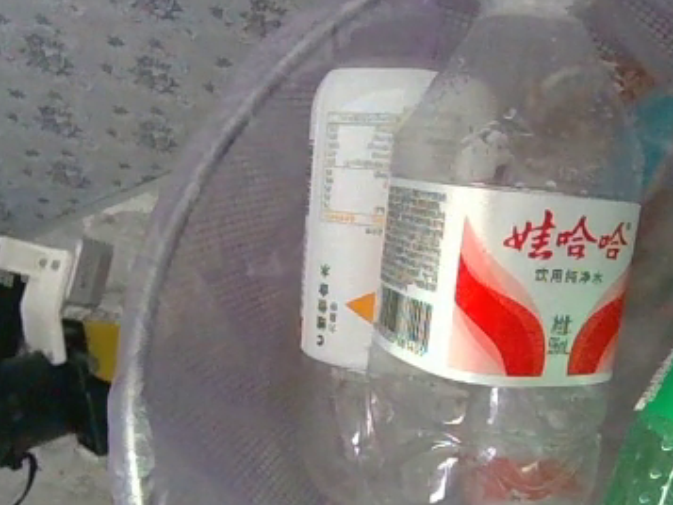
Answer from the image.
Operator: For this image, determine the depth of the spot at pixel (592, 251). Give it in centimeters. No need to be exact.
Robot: approximately 19 centimeters
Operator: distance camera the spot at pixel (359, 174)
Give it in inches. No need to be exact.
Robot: approximately 10 inches
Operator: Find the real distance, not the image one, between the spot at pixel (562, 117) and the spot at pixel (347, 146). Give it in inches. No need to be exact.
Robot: approximately 3 inches
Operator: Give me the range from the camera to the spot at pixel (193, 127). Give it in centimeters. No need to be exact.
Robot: approximately 70 centimeters
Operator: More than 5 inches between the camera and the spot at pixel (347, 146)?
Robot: yes
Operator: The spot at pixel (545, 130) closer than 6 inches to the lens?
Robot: no
